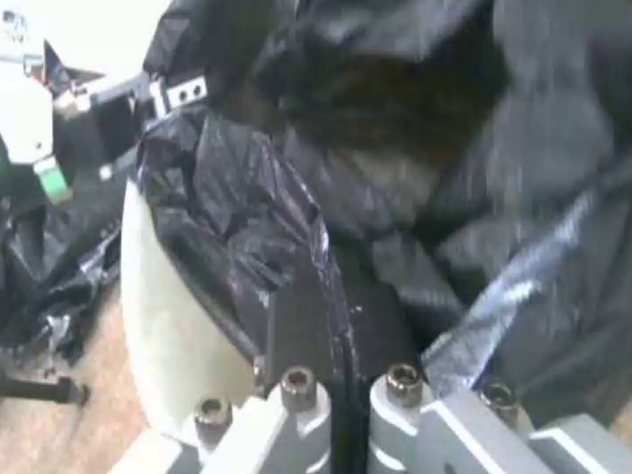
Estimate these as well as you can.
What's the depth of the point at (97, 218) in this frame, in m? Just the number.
0.977
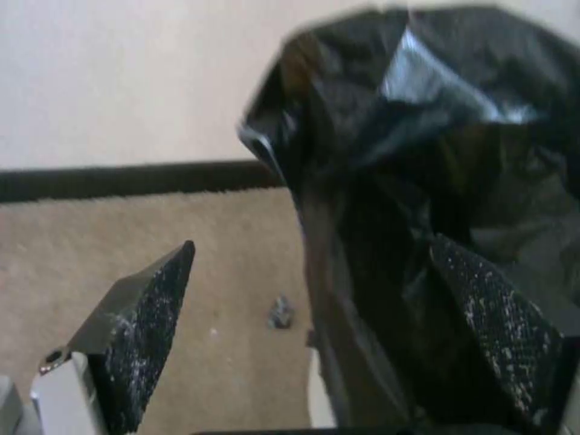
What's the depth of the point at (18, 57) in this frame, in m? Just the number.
0.390
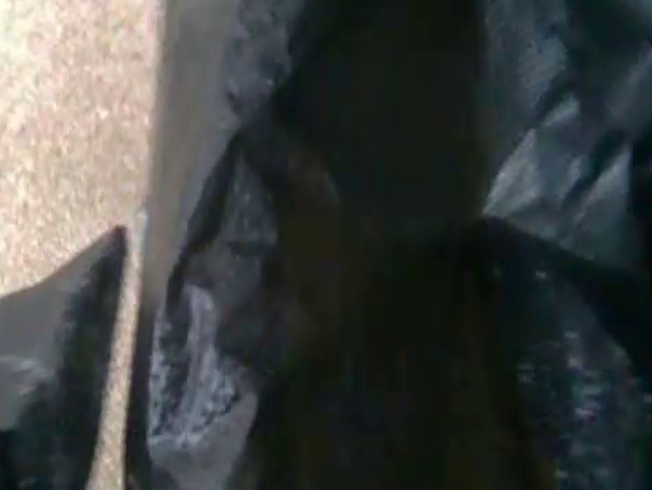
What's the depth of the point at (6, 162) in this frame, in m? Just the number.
0.340
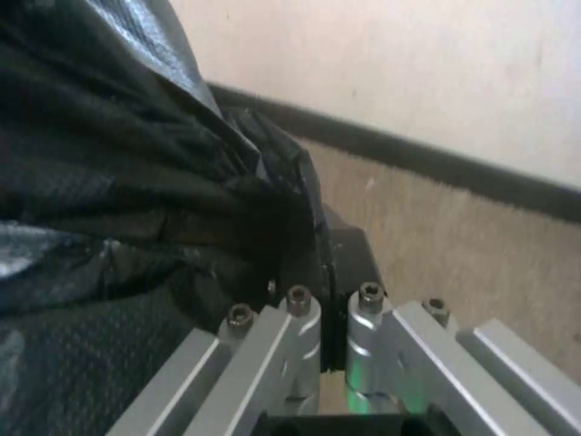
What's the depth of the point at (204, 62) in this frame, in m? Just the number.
0.527
